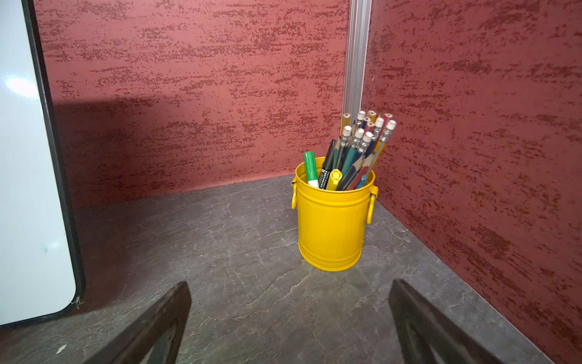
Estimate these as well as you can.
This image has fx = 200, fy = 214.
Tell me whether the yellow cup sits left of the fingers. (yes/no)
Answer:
no
